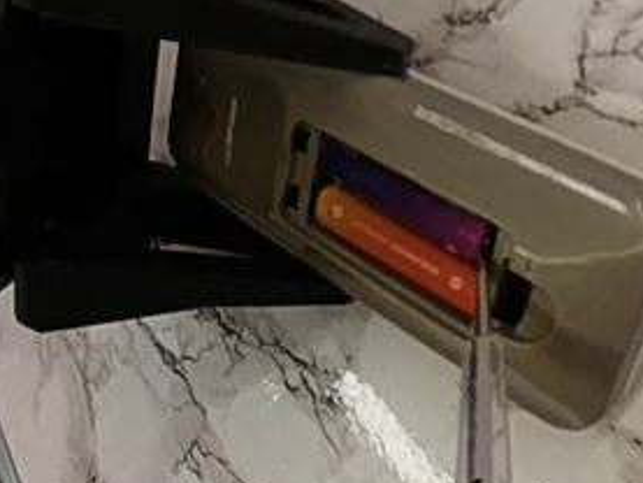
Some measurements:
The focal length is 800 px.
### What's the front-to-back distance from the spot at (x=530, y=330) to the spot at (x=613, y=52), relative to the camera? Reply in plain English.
2.9cm, approximately.

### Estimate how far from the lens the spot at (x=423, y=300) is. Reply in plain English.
15.0cm or so.

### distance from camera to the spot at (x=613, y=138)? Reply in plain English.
The camera is 15.9cm from the spot at (x=613, y=138).

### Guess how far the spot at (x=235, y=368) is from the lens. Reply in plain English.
Its depth is about 20.9cm.

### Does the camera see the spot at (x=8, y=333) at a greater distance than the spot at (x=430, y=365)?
Yes

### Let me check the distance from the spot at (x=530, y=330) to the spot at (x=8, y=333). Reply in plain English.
roughly 21.6cm

